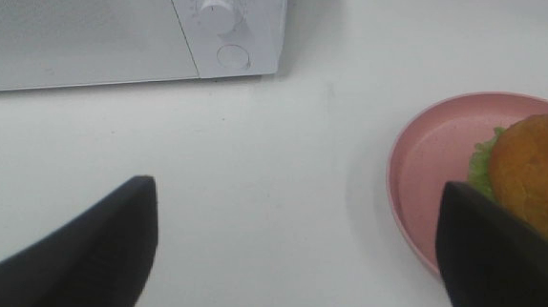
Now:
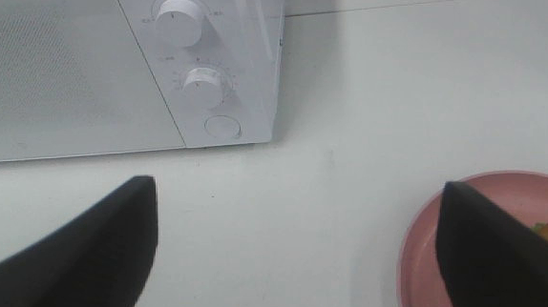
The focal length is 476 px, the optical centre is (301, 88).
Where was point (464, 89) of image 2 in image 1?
[456, 33]
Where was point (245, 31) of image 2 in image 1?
out of view
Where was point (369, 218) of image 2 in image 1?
[364, 136]
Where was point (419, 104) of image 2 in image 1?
[414, 46]
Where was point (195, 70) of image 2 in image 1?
out of view
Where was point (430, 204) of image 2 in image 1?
[416, 119]
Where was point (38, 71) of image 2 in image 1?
out of view
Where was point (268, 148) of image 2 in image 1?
[274, 81]
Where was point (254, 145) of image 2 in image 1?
[261, 79]
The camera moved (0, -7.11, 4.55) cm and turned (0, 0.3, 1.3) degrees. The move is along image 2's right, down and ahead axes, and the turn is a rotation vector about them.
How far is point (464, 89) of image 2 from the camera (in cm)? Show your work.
Match in image 1: (456, 33)
Lens distortion: small
Without the rotation = (456, 33) rotated by (0, -0.3, -1.3) degrees = (452, 30)
Shift in y = 30 - 89 = -59 px
Pixels from centre = 30 - 88 = -58 px
Depth = (focal length × move down - pixels from centre × move ahead) / shift = (476 × (-7.11) - (-58) × 4.55) / (-59) = (-3384.36 - (-263.9)) / (-59) = -3120.46 / (-59) = 52.9 cm
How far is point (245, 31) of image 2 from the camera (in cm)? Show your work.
Match in image 1: out of view, so can't triangulate
Estimated depth ≈ 40.1 cm
